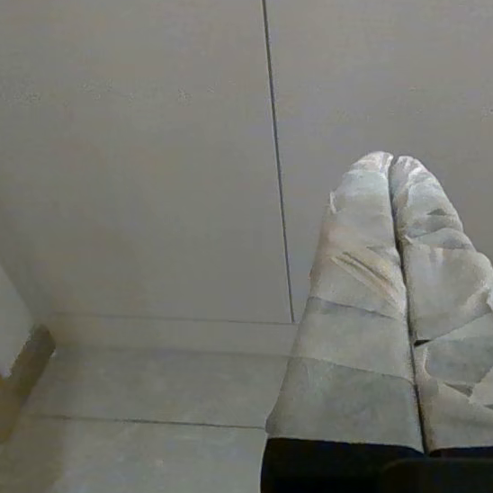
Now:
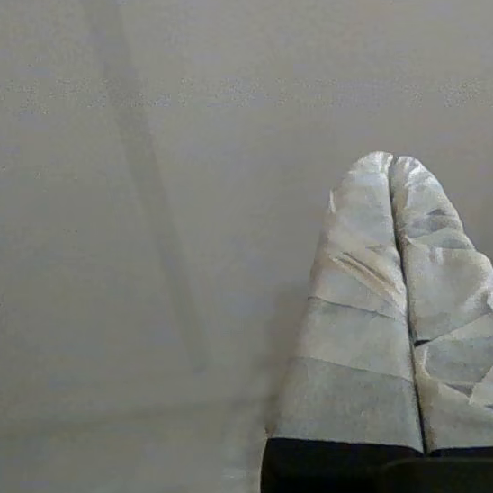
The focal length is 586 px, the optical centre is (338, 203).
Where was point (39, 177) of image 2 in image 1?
[184, 119]
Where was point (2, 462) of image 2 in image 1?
[110, 374]
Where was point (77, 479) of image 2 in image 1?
[171, 399]
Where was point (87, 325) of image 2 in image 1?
[200, 261]
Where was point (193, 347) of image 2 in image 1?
[289, 298]
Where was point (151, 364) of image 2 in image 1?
[249, 308]
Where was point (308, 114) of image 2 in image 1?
[427, 89]
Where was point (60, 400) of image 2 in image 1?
[166, 328]
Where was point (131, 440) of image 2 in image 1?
[221, 375]
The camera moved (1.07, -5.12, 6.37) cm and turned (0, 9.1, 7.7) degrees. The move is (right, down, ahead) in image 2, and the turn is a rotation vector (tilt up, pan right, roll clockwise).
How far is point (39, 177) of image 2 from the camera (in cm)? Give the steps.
In image 1: (184, 119)
Lens distortion: small
With the camera's turn undone = (184, 119) rotated by (0, -9.1, -7.7) degrees = (69, 143)
Parallax in y = 143 − 177 = -34 px
Pixels from centre = 143 − 203 = -60 px
Depth = (focal length × move down − pixels from centre × move ahead) / parallax = (586 × (-5.12) − (-60) × 6.37) / (-34) = (-3000.32 − (-382.2)) / (-34) = -2618.12 / (-34) = 77.0 cm
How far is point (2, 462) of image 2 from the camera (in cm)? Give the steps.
In image 1: (110, 374)
Lens distortion: too large to triangulate
Depth by eye ≈ 109.6 cm
